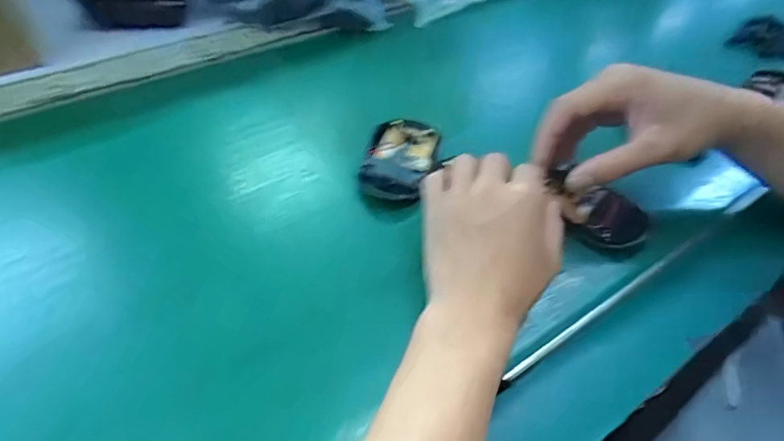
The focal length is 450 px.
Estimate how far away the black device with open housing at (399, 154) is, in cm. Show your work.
Edge pixels: (361, 164), (438, 164)
Physical size ≈ 6.4 cm
Size in pixels = 438 - 361 = 77 px
Distance from the camera = focal length · physical size / size in pixels = 450 · 6.4 / 77 = 37.4 cm
